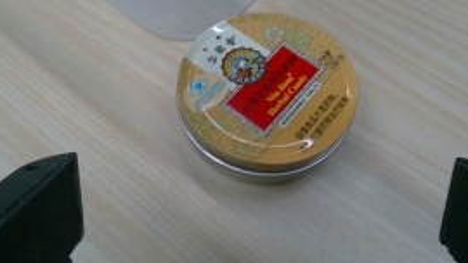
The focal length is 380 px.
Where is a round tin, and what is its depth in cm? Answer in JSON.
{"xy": [267, 90], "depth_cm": 14.4}
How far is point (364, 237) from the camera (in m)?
0.144
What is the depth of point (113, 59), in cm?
17.9
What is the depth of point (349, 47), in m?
0.183
